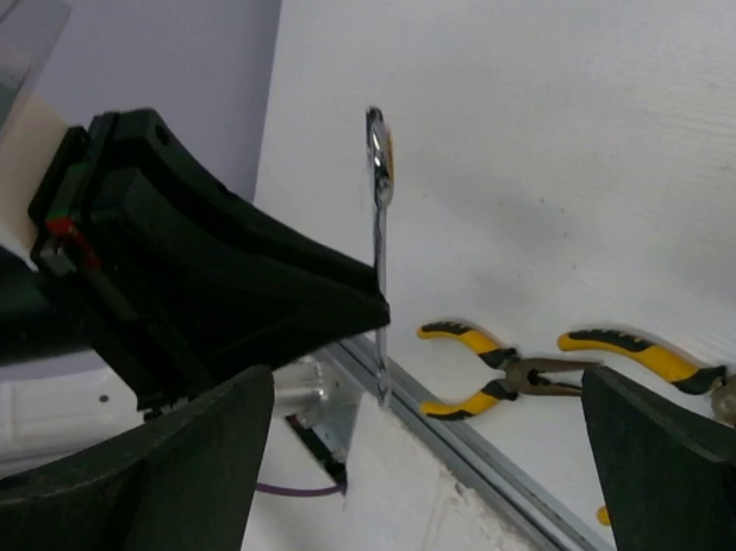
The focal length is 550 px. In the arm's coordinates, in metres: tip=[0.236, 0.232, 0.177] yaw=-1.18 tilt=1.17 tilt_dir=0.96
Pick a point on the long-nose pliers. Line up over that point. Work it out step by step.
Long-nose pliers: at (524, 379)
Spot straight below the gripper: (730, 349)
Error right in the picture ~ -0.125 m
Error up in the picture ~ -0.024 m
Picture right, in the arm's axes = (cos(yaw), sin(yaw)) = (cos(-1.18), sin(-1.18)) = (0.381, -0.925)
Picture up, in the arm's axes = (-sin(yaw), cos(yaw)) = (0.925, 0.381)
Move = error right * picture right + error up * picture up = -0.125 * (0.381, -0.925) + (-0.024) * (0.925, 0.381) = (-0.070, 0.106) m
New position = tip + move = (0.236, 0.232) + (-0.070, 0.106) = (0.166, 0.338) m
Length of the move = sqrt((-0.070)**2 + 0.106**2) = 0.127 m
Already lined up (within 0.02 m)? 0.127 >= 0.02, so no
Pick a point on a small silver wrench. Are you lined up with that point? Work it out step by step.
Small silver wrench: at (379, 155)
Spot straight below the gripper: (730, 349)
Error right in the picture ~ -0.038 m
Error up in the picture ~ 0.072 m
Picture right, in the arm's axes = (cos(yaw), sin(yaw)) = (cos(-1.18), sin(-1.18)) = (0.381, -0.925)
Picture up, in the arm's axes = (-sin(yaw), cos(yaw)) = (0.925, 0.381)
Move = error right * picture right + error up * picture up = -0.038 * (0.381, -0.925) + 0.072 * (0.925, 0.381) = (0.052, 0.063) m
New position = tip + move = (0.236, 0.232) + (0.052, 0.063) = (0.288, 0.295) m
Length of the move = sqrt(0.052**2 + 0.063**2) = 0.082 m
Lined up (within 0.02 m)? 0.082 >= 0.02, so no
